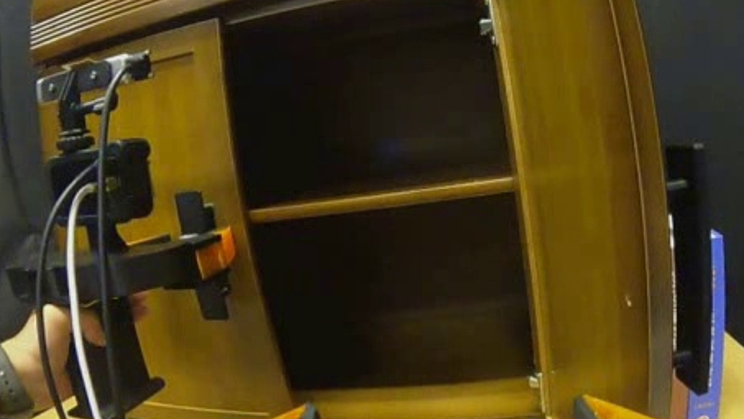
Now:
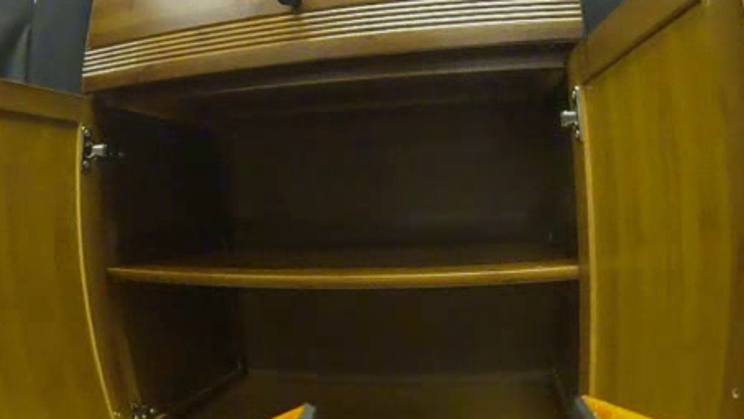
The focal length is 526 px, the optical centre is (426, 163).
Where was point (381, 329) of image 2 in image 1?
[355, 268]
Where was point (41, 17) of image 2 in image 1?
[6, 3]
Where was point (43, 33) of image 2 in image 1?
[8, 18]
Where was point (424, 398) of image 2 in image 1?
[402, 334]
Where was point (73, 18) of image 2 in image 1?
out of view
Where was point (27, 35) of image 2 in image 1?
out of view
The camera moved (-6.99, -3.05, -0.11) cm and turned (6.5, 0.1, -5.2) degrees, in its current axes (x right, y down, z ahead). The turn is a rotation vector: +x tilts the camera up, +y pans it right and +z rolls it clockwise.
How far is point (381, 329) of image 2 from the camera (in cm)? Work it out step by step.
Match in image 1: (355, 268)
Lens distortion: too large to triangulate
Depth ≈ 86.3 cm
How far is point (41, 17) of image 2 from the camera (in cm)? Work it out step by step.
Match in image 1: (6, 3)
Lens distortion: too large to triangulate
Depth ≈ 109.9 cm
